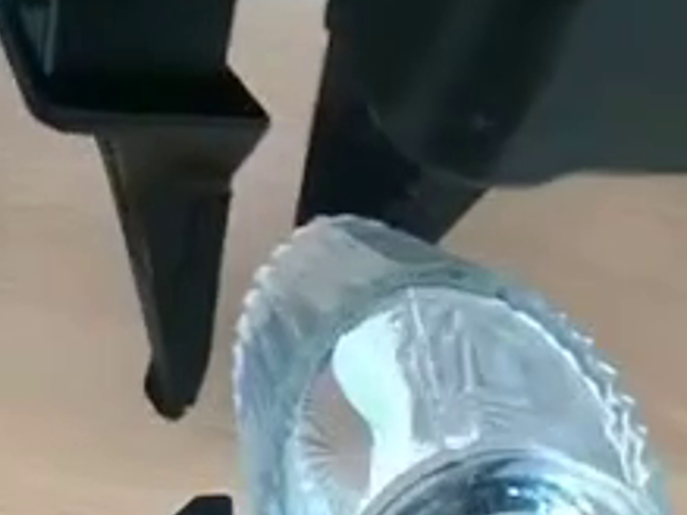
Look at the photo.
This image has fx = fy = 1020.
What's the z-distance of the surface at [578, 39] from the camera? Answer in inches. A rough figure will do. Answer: 4 in.
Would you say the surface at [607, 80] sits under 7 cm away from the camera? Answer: No.
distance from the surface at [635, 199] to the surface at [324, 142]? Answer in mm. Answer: 74 mm.
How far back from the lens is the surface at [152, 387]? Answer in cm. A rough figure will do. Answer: 19 cm.
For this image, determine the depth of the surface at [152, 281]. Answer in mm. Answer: 162 mm.
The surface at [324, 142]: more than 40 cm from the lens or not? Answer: No.
